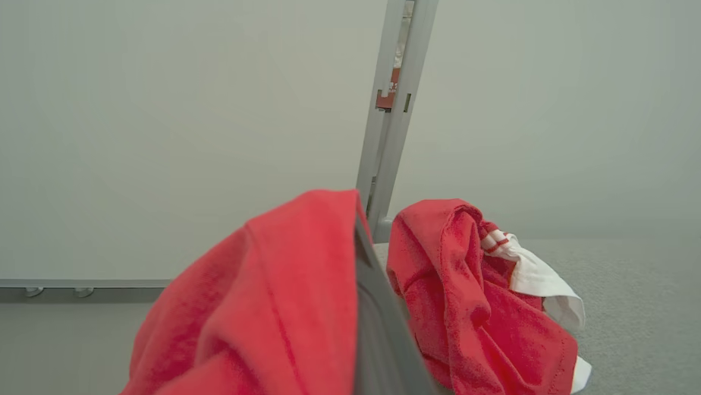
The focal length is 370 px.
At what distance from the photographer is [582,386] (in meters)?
0.315

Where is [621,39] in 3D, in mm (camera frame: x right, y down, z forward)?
(526, -306, 744)

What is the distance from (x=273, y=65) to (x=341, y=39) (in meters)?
0.124

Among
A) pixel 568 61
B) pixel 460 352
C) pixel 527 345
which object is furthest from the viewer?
pixel 568 61

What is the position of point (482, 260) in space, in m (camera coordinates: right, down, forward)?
(0.113, 0.055, 0.337)

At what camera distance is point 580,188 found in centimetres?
89.2

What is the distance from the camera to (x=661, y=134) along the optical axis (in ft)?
2.867

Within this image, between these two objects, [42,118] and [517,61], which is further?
[517,61]

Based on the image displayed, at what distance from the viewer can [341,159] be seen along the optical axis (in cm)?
72.3

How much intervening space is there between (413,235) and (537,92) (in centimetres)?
57.5

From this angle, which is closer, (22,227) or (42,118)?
(42,118)

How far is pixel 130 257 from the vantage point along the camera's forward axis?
2.329 feet

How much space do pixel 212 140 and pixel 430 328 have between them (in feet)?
1.659

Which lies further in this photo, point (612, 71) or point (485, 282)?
point (612, 71)

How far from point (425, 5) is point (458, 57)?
0.112 metres

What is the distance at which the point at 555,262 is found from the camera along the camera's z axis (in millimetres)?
502

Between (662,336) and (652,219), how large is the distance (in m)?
0.759

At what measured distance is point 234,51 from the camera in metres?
0.587

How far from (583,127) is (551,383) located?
2.327 feet

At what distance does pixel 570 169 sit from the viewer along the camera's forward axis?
860 mm

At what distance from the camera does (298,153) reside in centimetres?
69.5

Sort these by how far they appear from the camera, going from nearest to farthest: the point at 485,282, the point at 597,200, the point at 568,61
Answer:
the point at 485,282
the point at 568,61
the point at 597,200

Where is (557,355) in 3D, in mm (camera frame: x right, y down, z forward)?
(144, 109, 275)
